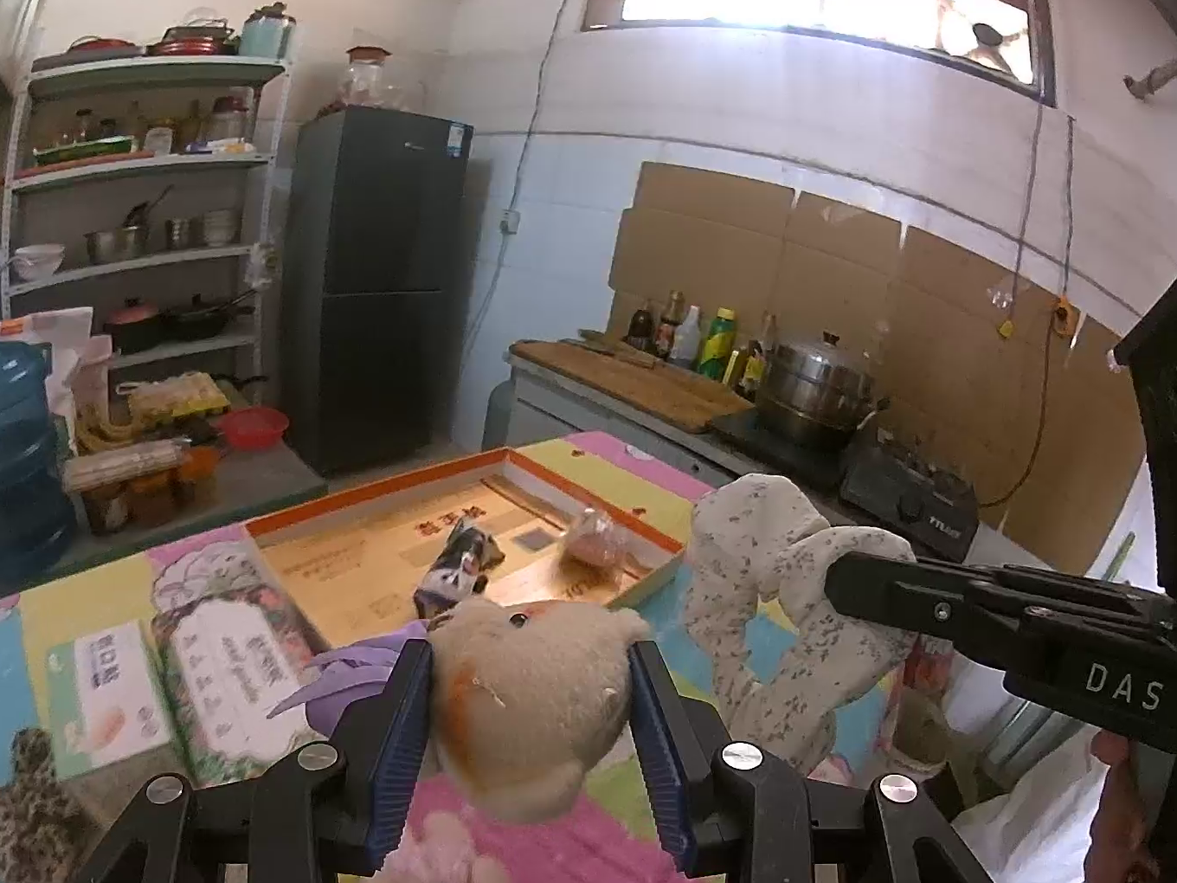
Input: Measure how far the brown furry toy at (x=533, y=690) and the fridge at (x=369, y=268) are from each other.
(1) 365.0 centimeters
(2) 653.9 centimeters
(3) 1171.6 centimeters
(4) 203.7 centimeters
Output: (4) 203.7 centimeters
Input: The brown furry toy — how wide is it in reality?
(1) 5.8 centimeters
(2) 4.1 centimeters
Output: (2) 4.1 centimeters
